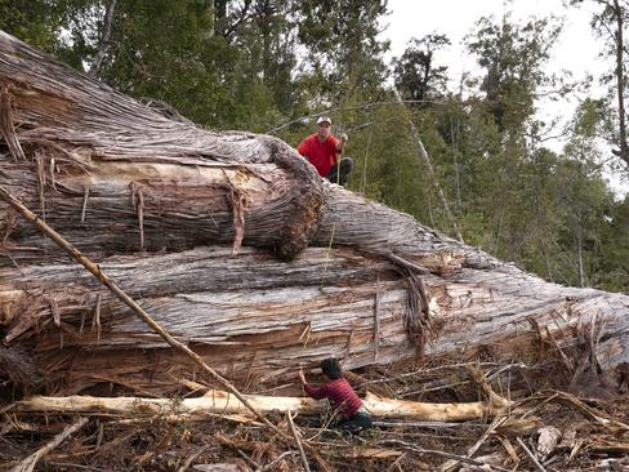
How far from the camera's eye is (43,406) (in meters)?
4.60

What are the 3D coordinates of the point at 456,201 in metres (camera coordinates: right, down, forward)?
(3.48, -0.84, 18.04)

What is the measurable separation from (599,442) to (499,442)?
2.68 feet

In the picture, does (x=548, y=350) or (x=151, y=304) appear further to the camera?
(x=548, y=350)

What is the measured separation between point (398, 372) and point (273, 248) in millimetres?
1526

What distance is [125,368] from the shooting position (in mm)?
5135

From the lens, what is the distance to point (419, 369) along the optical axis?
645 cm

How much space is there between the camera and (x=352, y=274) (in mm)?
6562

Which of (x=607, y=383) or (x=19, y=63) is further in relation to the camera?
(x=607, y=383)

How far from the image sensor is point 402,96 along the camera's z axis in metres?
20.0

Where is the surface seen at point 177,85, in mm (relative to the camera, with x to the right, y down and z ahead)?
(-2175, -2383, 11895)

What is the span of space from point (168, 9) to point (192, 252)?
25.4 ft

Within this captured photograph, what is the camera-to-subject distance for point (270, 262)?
6108 mm

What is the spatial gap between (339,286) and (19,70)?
3.01 m

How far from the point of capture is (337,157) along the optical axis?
26.6 ft

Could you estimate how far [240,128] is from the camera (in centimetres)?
1390

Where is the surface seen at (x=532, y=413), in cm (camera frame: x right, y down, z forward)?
(181, 147, 610)

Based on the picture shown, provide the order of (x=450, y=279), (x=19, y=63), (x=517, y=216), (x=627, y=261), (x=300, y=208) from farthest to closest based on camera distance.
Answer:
(x=627, y=261), (x=517, y=216), (x=450, y=279), (x=300, y=208), (x=19, y=63)

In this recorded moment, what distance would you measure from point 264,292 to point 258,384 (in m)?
0.75

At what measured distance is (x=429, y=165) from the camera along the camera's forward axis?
15.5 metres

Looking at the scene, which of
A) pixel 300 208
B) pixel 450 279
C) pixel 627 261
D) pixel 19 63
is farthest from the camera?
pixel 627 261

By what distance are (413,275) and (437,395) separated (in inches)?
45.6
